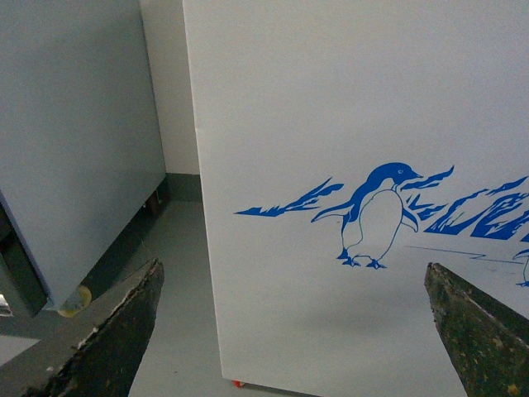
Query: Determine how far the end effector tips are from the penguin graphic located at (375, 211). (Unit: millimetres)
Result: ~254mm
